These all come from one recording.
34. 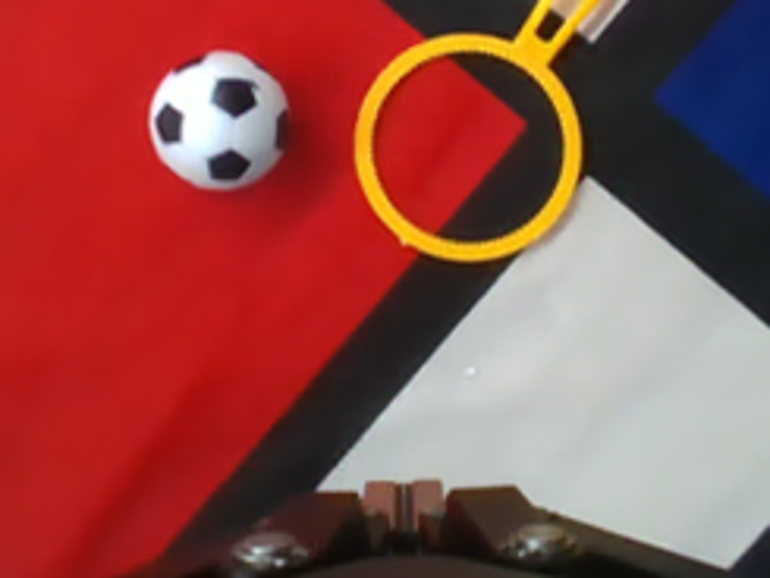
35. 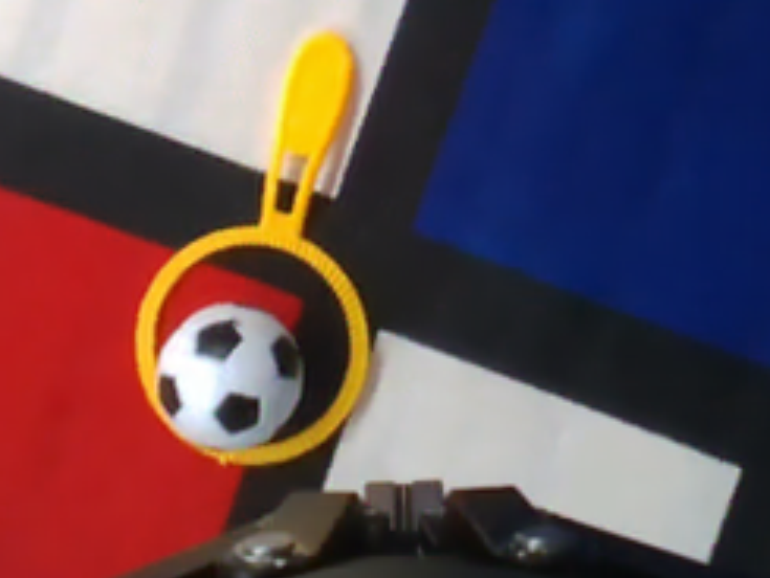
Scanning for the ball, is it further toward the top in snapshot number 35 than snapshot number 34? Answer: no
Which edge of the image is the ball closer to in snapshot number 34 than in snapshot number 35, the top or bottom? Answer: top
